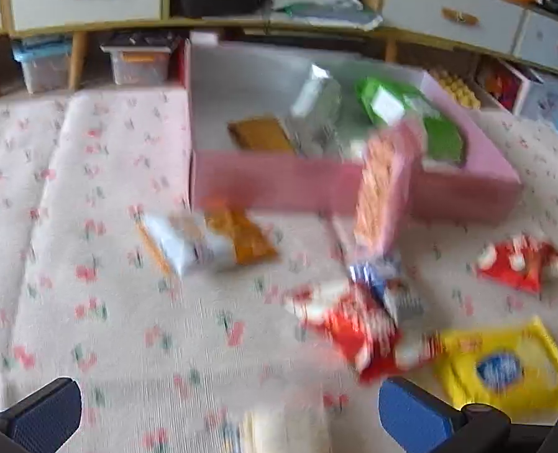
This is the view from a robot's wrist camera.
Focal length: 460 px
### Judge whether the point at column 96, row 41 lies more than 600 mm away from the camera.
Yes.

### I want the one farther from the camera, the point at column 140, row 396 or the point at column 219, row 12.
point at column 219, row 12

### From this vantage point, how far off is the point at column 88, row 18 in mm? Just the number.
943

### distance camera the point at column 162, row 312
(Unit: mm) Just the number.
232

